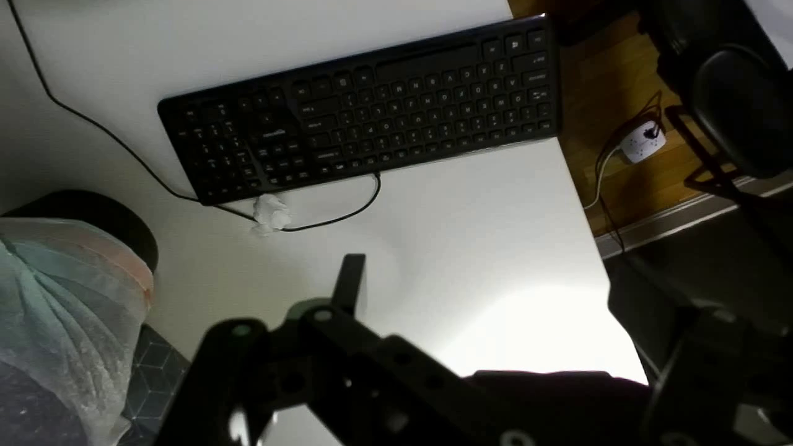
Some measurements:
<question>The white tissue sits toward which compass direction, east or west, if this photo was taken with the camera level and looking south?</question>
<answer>east</answer>
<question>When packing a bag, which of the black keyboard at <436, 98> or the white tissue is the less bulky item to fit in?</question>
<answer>the white tissue</answer>
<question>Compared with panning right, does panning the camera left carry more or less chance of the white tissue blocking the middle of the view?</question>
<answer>more</answer>
